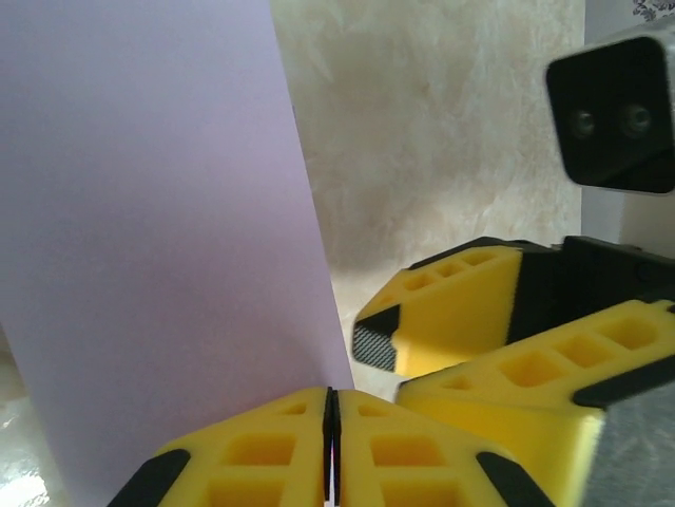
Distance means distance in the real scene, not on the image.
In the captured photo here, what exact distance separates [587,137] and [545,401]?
92 millimetres

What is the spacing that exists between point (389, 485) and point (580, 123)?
12.3 centimetres

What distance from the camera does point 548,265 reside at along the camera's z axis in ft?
0.463

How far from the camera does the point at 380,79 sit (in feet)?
0.689

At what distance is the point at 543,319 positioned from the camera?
146mm

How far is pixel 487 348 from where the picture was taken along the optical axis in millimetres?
143

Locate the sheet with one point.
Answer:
(158, 243)

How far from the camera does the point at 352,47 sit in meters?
0.193

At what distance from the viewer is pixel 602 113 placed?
12.0cm

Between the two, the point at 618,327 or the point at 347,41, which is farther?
the point at 347,41

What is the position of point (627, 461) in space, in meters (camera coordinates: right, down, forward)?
(0.054, 0.037, 0.075)

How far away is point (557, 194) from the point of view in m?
0.448

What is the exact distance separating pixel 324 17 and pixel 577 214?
466 millimetres

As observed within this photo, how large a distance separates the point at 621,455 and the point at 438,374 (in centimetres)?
3.5

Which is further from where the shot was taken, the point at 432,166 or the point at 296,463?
the point at 432,166

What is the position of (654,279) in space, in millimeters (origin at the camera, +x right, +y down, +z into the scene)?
(90, 6, 114)

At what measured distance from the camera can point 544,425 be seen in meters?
0.074

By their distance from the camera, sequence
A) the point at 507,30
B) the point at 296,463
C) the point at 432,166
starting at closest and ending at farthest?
the point at 296,463
the point at 432,166
the point at 507,30
